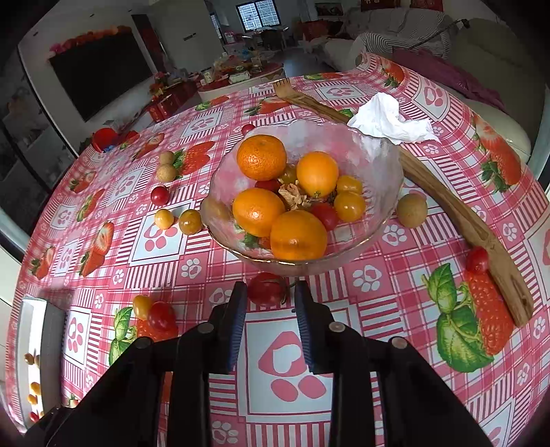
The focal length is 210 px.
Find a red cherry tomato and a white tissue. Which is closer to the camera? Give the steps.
Red cherry tomato: pixel (323, 211), depth ≈ 13.4 cm
White tissue: pixel (378, 118), depth ≈ 16.3 cm
Compare the depths: 13.4 < 16.3
Closer to the camera: red cherry tomato
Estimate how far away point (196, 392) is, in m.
0.047
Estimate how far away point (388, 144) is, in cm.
10.8
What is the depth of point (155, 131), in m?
0.399
